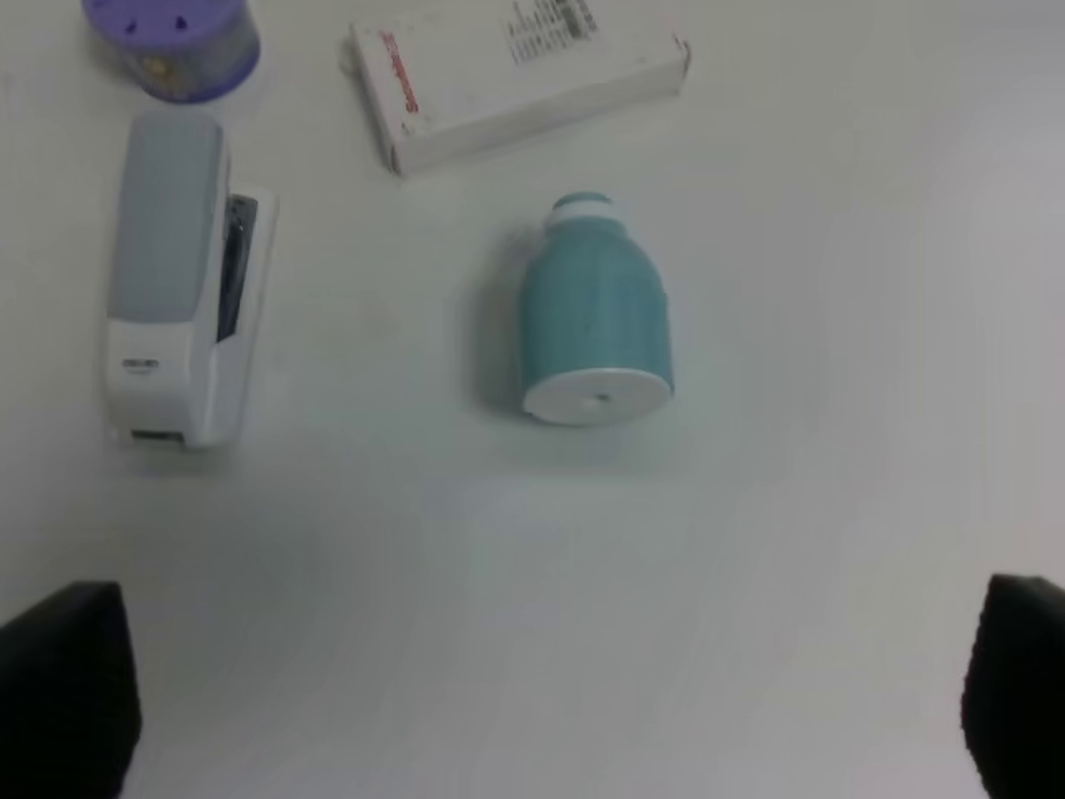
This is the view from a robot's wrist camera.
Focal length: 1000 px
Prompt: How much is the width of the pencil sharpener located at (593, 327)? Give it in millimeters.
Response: About 58 mm.

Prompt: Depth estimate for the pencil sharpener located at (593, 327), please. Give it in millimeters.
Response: About 368 mm.

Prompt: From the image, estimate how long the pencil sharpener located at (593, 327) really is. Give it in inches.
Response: About 3.7 in.

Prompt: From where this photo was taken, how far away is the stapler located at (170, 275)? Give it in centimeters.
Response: About 40.2 cm.

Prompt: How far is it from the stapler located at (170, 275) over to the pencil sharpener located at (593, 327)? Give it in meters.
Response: About 0.171 m.

